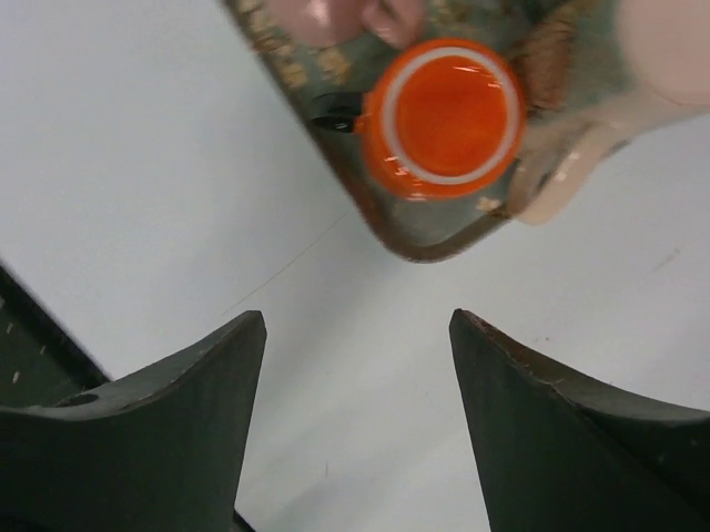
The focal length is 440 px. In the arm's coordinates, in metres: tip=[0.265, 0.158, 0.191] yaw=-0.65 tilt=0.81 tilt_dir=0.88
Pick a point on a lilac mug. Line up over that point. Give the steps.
Lilac mug: pixel (318, 22)
Where the gripper would land: (351, 272)
Offset right in the picture ≈ -0.019 m
Offset up in the picture ≈ 0.169 m
Picture right, in the arm's axes = (cos(yaw), sin(yaw)) = (cos(-0.65), sin(-0.65)) = (0.796, -0.605)
Picture up, in the arm's axes = (-sin(yaw), cos(yaw)) = (0.605, 0.796)
Move = offset right * picture right + offset up * picture up = -0.019 * (0.796, -0.605) + 0.169 * (0.605, 0.796) = (0.087, 0.146) m
Target = tip + move = (0.265, 0.158) + (0.087, 0.146) = (0.352, 0.304) m
Distance to move = sqrt(0.087^2 + 0.146^2) = 0.170 m
Lined up already (within 0.02 m)? 0.170 >= 0.02, so no
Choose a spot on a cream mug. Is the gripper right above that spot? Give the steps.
Cream mug: pixel (612, 71)
Where the gripper would land: (351, 272)
Offset right in the picture ≈ 0.109 m
Offset up in the picture ≈ 0.096 m
Picture right, in the arm's axes = (cos(yaw), sin(yaw)) = (cos(-0.65), sin(-0.65)) = (0.796, -0.605)
Picture up, in the arm's axes = (-sin(yaw), cos(yaw)) = (0.605, 0.796)
Move = offset right * picture right + offset up * picture up = 0.109 * (0.796, -0.605) + 0.096 * (0.605, 0.796) = (0.145, 0.010) m
Target = tip + move = (0.265, 0.158) + (0.145, 0.010) = (0.410, 0.168) m
Distance to move = sqrt(0.145^2 + 0.010^2) = 0.145 m
Lined up (within 0.02 m)? 0.145 >= 0.02, so no
